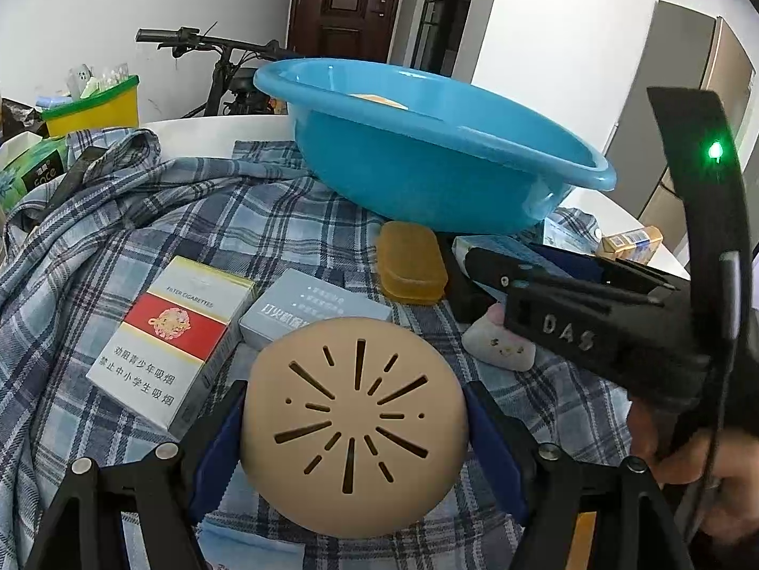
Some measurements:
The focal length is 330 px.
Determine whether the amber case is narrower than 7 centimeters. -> Yes
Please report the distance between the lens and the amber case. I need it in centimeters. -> 20.1 centimeters
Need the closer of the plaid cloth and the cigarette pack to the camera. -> The cigarette pack
